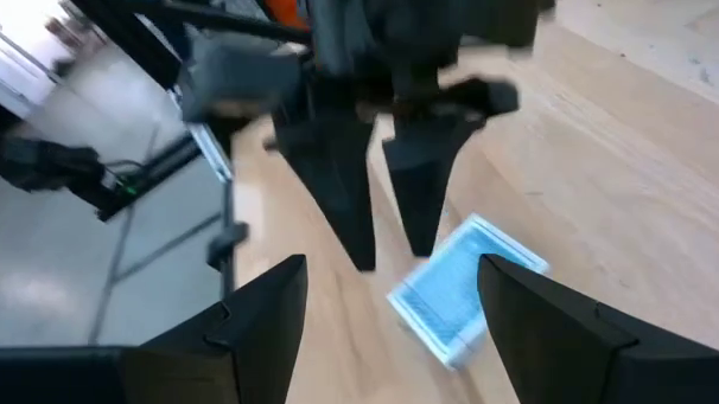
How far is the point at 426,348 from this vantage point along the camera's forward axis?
26.1cm

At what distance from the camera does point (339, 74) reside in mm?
173

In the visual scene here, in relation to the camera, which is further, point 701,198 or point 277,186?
point 277,186

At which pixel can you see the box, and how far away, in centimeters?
(460, 289), 25.6 centimeters

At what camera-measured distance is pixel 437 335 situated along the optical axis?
24.5cm

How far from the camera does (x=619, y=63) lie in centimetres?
32.2

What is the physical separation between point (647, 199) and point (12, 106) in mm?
6268

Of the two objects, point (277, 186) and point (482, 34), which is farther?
point (277, 186)

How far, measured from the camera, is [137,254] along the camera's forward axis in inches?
87.27

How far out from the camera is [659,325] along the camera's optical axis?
0.207 meters

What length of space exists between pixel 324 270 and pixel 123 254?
2.420 meters

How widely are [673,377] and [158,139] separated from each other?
11.809 feet

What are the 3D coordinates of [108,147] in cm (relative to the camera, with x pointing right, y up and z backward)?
(-244.0, 53.0, -365.5)

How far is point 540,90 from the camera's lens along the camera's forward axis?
348mm

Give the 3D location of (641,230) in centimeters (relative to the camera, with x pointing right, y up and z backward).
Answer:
(17.6, -1.8, -23.9)

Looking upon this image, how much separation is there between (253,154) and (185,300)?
146.3cm

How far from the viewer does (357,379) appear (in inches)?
10.73

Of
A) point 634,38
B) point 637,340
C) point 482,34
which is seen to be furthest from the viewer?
point 634,38
